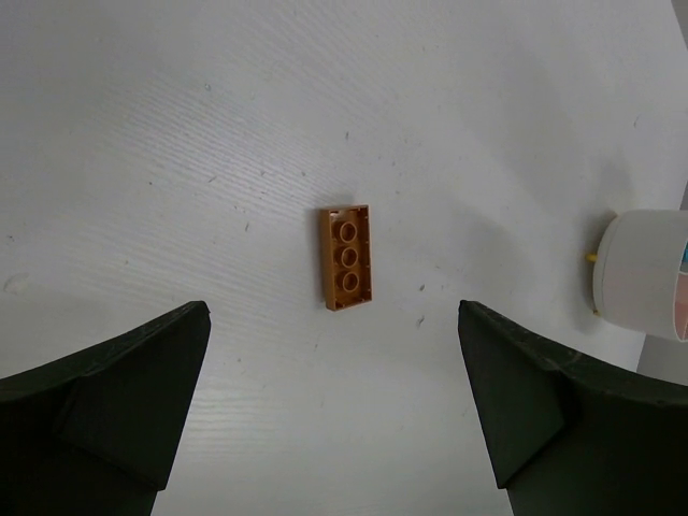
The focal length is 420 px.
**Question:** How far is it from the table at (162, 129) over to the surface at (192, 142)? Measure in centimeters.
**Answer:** Approximately 1.5 cm.

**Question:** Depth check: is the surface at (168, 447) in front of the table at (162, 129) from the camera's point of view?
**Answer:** Yes

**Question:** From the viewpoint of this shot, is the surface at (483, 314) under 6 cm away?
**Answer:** No

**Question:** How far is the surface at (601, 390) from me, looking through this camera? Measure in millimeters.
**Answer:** Looks like 68 mm.

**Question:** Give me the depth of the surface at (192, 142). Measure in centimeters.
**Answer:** Looks like 20.7 cm.

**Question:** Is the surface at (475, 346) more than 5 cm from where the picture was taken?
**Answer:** Yes

